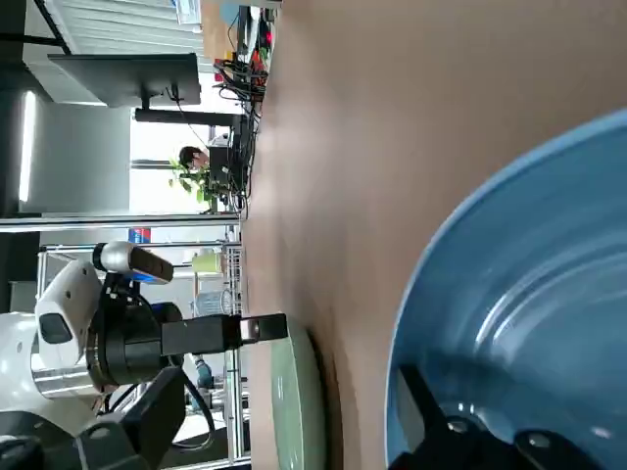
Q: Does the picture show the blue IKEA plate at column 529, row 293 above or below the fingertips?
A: Above
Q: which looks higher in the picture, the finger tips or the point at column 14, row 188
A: The point at column 14, row 188
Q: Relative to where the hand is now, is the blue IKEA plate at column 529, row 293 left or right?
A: Right
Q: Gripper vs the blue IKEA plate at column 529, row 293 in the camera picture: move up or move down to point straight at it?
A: Up
